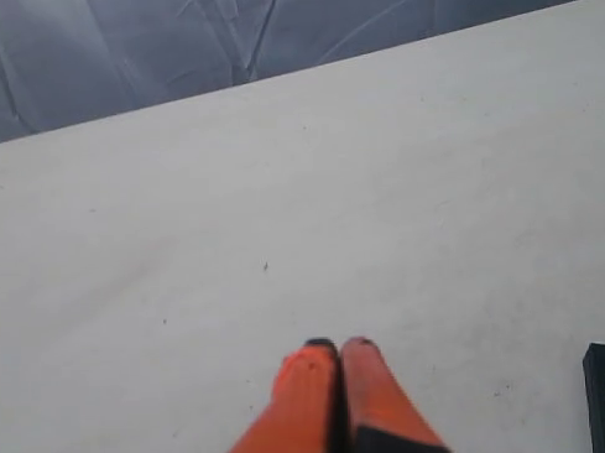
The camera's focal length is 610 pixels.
### Let me know the depth of pixel (261, 269). Measure in millimeters. Tell me briefly.
Somewhere near 475 mm.

### Answer this for the image: pixel (264, 124) closer to the camera than pixel (495, 296)?
no

### please estimate depth for pixel (490, 121)
Measure in millimeters. Tell me briefly.
557 mm.

### So how far is pixel (264, 124) from pixel (490, 121), in millimeters? Tell me briefly.
About 213 mm.

### How far away does pixel (288, 79) sit from the point where this was shot, in millimeters? Tell me briefly.
It's 627 mm away.

### Can you estimate how far pixel (485, 81) is from pixel (450, 287), in millimeters? Tell me briefly.
It's about 253 mm.

### What depth does the camera see pixel (485, 81) at, in millimeters? Tell me briefly.
Looks like 596 mm.

### how far away is pixel (450, 287) from the camera in this shot
Measure in millimeters. Tell me briefly.
445 mm.

